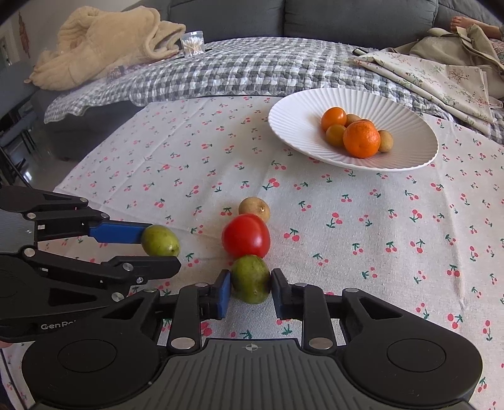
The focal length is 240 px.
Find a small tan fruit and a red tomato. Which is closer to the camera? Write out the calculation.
Small tan fruit: at (254, 209), depth ≈ 19.8 cm
Red tomato: at (246, 236), depth ≈ 17.3 cm
Depths: 17.3 < 19.8
Closer to the camera: red tomato
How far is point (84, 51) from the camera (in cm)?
71.9
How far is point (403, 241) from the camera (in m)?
0.176
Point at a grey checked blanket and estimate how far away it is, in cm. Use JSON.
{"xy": [252, 69], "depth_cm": 40.1}
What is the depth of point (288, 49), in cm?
47.3
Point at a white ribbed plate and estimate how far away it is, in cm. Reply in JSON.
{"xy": [292, 120], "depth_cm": 28.1}
